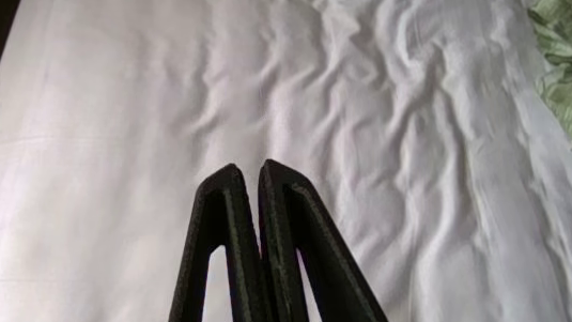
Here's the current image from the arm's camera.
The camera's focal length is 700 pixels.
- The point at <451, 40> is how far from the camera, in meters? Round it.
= 0.80
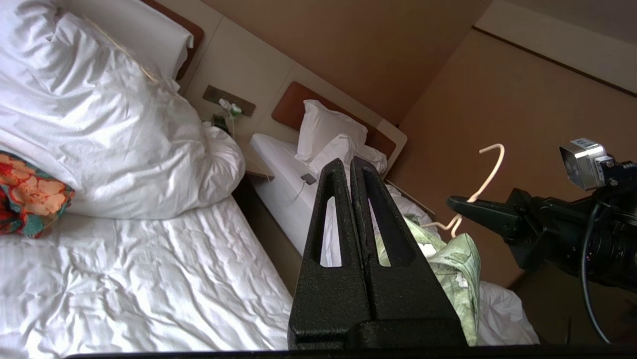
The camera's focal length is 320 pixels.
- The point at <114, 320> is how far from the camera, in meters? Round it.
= 0.63
